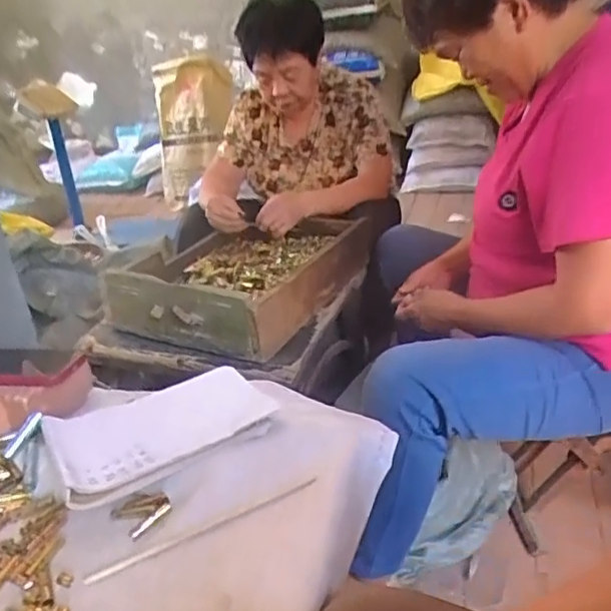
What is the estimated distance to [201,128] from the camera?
2.637 meters

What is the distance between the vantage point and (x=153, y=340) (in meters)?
1.058

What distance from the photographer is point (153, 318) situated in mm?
1015

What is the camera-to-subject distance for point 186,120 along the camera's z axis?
261.5cm

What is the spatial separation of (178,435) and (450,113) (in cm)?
241.1

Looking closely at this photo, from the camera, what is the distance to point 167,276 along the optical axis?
1204 mm

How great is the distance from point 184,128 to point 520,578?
2.253m

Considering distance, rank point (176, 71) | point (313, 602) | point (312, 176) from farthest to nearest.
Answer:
point (176, 71) > point (312, 176) > point (313, 602)

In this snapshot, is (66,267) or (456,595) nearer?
(456,595)

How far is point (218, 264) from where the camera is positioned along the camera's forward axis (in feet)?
3.969

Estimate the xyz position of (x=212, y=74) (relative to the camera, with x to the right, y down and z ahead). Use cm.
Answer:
(-36.8, -91.7, 236.4)

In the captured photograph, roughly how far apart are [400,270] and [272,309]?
39.0 centimetres

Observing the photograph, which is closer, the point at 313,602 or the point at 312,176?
the point at 313,602

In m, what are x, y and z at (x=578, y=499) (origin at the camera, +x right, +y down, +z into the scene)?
(0.519, 0.369, 1.132)

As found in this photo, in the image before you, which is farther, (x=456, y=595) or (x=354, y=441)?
(x=456, y=595)

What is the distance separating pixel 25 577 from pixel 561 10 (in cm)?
94.6

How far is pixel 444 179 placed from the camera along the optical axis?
8.971ft

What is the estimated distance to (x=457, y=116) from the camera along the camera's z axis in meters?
2.592

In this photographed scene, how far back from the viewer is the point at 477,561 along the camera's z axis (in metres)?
1.070

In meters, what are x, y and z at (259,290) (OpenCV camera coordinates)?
(-0.083, -0.026, 1.083)

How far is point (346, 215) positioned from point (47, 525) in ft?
3.071

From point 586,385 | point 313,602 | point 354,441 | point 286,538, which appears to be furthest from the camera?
point 586,385

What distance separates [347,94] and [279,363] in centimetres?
75.7
